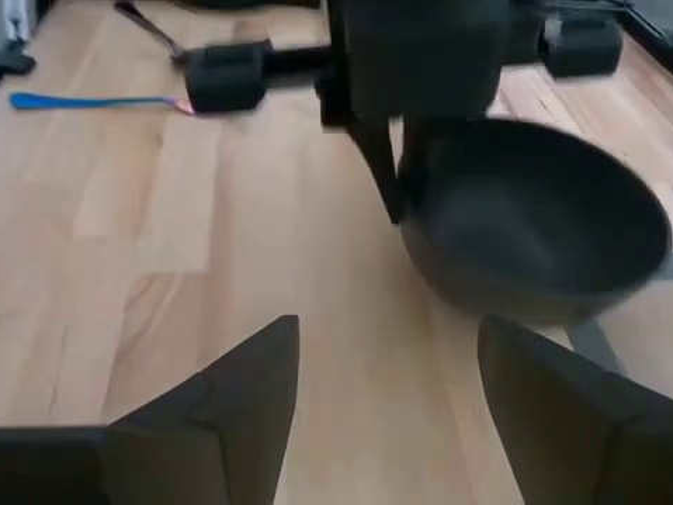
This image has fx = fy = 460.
Find how much deeper the point at <170, 82> is than the point at <596, 394> in this image. I need it in meters. 0.372
Which of the two, the point at <259, 401> or the point at <377, 478>, is further from the camera? point at <377, 478>
What is the Euclidean distance between the point at <170, 82> and the point at <596, 394> in meters? 0.458
